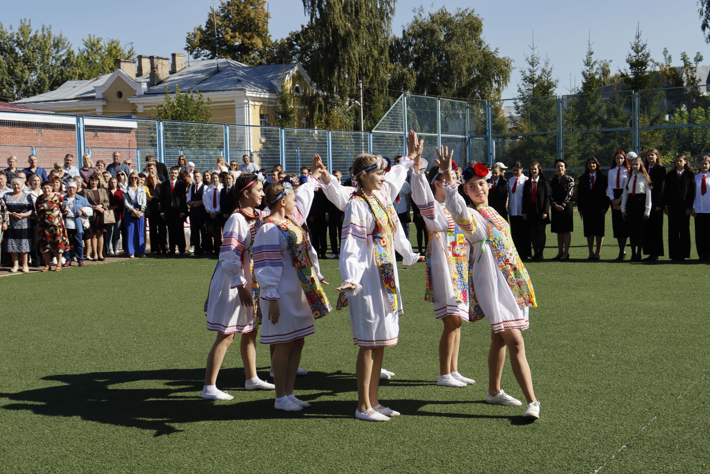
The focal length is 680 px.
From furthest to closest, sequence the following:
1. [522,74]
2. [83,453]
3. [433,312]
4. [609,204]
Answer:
1. [522,74]
2. [609,204]
3. [433,312]
4. [83,453]

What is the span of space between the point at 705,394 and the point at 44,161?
60.4 feet

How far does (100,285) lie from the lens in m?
11.7

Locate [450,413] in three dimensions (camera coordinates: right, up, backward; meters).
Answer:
(0.70, -1.29, -5.00)

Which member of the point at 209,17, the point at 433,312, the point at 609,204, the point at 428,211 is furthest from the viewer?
the point at 209,17

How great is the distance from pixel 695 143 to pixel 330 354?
19.1m

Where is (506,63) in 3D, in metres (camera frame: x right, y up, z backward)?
(10.99, 12.57, -49.31)

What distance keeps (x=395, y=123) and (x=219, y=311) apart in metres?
21.3

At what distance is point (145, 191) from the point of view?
16344 millimetres

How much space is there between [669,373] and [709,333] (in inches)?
67.4

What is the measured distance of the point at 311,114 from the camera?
39625mm

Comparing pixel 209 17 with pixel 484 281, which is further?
pixel 209 17

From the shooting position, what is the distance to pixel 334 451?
4332 millimetres

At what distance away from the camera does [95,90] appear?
44375 mm

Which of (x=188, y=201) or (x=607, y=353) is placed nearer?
(x=607, y=353)

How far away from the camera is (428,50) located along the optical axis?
4912cm

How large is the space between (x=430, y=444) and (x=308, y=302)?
53.9 inches

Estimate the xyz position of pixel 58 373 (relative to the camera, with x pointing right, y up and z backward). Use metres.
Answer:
(-2.74, -1.26, -6.30)

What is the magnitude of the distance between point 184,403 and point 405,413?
5.81 ft

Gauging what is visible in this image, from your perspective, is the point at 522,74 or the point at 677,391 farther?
the point at 522,74

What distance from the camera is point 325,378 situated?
5977 millimetres

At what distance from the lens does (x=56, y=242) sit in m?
13.7

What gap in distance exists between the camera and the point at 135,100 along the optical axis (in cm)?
4156
